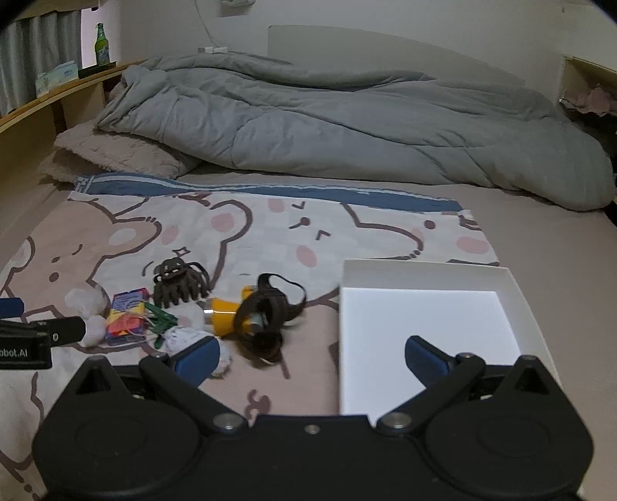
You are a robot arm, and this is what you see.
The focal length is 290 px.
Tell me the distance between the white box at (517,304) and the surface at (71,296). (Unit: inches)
~27.4 in
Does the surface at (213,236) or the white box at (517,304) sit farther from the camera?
the surface at (213,236)
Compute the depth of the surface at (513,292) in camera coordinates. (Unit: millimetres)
~351 mm
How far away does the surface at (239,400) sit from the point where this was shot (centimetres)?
~27.4 cm
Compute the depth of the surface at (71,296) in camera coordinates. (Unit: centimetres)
~34.7 cm
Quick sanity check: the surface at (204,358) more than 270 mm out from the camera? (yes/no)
no
